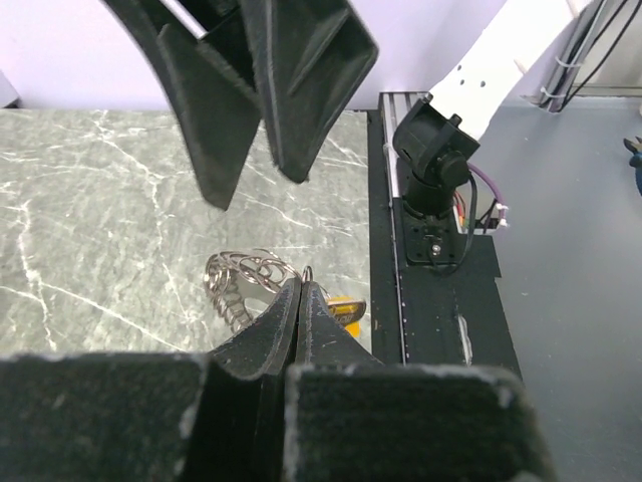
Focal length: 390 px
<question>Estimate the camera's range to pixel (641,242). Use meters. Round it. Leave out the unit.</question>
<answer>0.50</answer>
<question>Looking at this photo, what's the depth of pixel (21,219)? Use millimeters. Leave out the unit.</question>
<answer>558</answer>
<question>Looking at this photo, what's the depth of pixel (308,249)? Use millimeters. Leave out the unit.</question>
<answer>511</answer>
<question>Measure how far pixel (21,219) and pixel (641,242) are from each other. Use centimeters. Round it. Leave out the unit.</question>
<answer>84</answer>
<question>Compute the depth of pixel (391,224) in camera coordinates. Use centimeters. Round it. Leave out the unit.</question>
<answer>54</answer>
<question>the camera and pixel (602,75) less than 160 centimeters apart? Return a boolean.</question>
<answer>true</answer>
